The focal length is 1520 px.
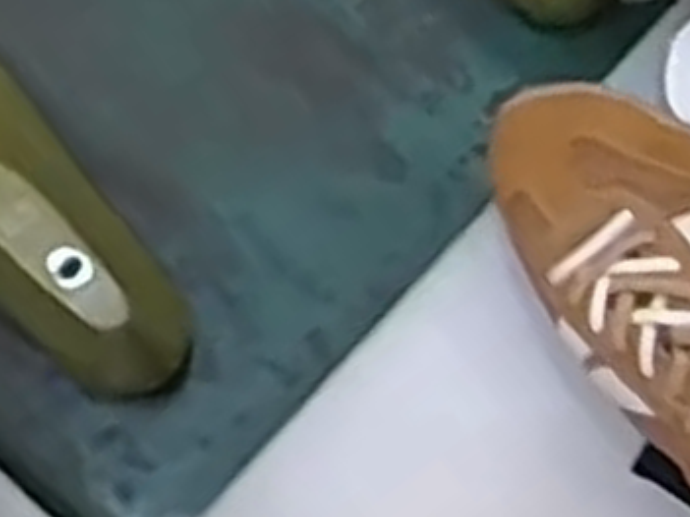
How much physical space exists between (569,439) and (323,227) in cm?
16.7

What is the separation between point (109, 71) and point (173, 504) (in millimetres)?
207

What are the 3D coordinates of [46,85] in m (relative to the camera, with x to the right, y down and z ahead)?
(-0.140, -0.081, 0.735)

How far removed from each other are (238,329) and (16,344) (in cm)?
9.8

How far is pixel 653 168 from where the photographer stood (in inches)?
23.49

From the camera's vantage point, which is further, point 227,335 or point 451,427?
point 227,335

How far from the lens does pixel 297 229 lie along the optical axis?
0.710 m

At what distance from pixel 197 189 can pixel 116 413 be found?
109 millimetres

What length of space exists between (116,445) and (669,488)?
0.244m

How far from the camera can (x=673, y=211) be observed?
1.933 feet

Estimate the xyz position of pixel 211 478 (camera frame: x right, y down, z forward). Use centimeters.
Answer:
(-5.9, 9.7, 67.8)

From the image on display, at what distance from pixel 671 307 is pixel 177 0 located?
0.297 m

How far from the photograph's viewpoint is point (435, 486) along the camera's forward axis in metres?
0.594

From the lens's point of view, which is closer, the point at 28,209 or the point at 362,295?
the point at 28,209

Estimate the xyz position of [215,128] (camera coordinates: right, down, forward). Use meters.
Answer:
(-0.060, -0.060, 0.721)

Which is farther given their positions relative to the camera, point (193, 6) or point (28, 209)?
point (193, 6)

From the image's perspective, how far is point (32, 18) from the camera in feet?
2.455

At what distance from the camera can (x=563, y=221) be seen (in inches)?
23.78

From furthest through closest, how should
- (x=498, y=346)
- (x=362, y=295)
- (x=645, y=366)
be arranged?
(x=362, y=295) > (x=498, y=346) > (x=645, y=366)

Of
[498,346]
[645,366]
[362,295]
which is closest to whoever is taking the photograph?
[645,366]

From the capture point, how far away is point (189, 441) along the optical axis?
26.86 inches

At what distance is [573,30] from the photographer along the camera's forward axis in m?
0.729

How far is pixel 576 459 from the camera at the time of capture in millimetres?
605
